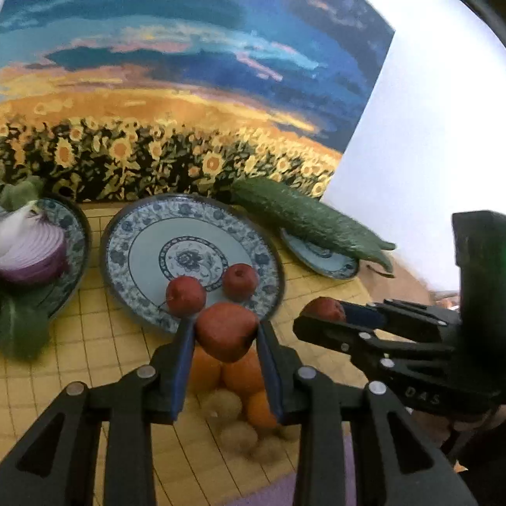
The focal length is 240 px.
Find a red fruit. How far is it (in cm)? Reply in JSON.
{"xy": [227, 331], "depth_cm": 11.0}
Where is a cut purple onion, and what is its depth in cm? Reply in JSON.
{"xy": [27, 253], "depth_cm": 11.9}
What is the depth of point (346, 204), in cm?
40.5
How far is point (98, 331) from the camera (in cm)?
15.8
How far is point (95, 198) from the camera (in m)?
0.24
